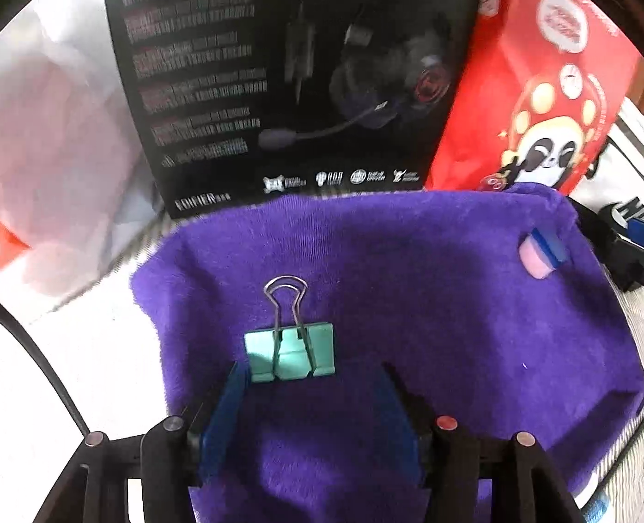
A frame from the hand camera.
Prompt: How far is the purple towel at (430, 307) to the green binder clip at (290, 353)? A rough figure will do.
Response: 9 cm.

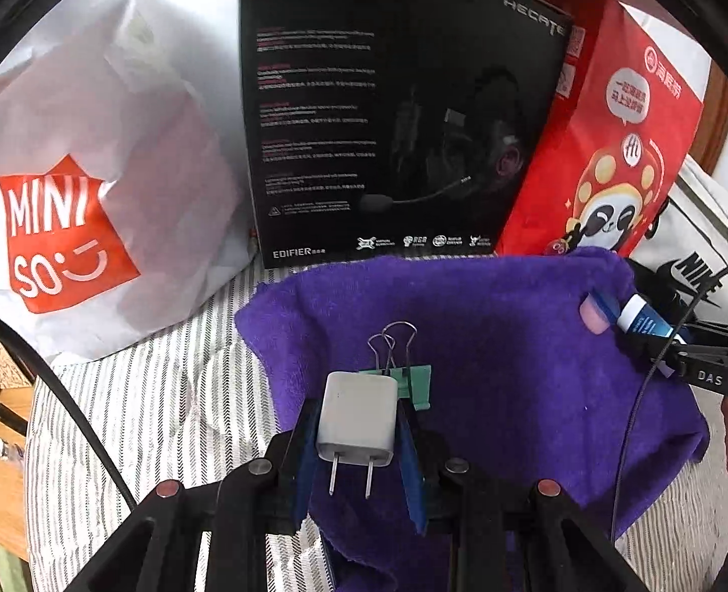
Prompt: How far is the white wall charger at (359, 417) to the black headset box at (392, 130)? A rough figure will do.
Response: 16 cm.

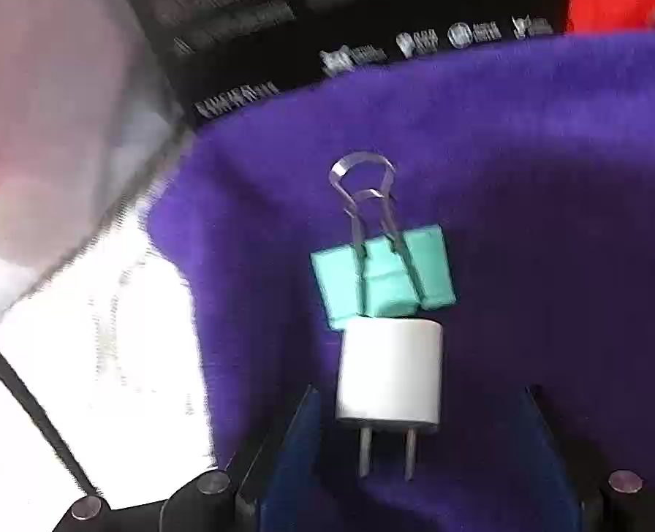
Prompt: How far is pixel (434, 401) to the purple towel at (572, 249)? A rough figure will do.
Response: 8 cm.

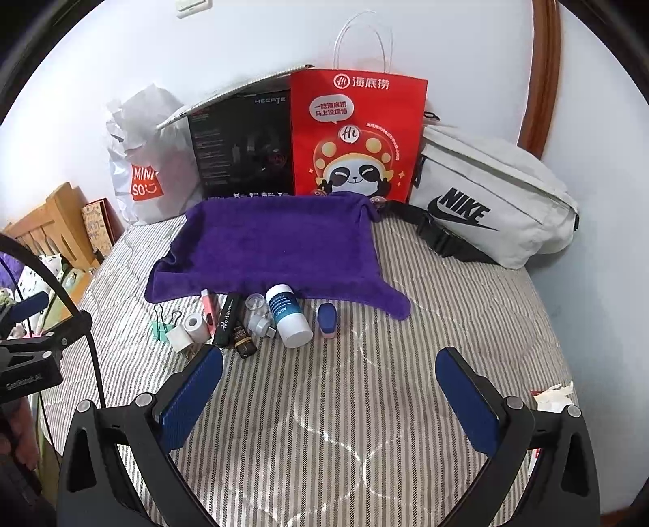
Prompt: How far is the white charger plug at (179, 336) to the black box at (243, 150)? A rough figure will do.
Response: 36 cm.

